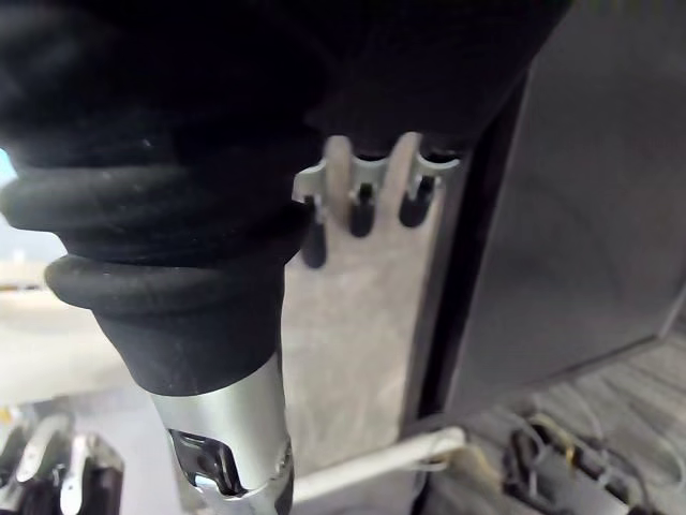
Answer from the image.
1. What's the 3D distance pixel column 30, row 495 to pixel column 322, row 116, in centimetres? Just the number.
25.8
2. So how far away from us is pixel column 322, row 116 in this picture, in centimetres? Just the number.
6.2
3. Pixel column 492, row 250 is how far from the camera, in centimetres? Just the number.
22.6
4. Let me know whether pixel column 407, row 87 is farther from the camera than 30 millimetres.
Yes.
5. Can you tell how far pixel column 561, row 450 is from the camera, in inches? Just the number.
24.4
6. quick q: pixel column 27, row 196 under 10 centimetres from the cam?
Yes.
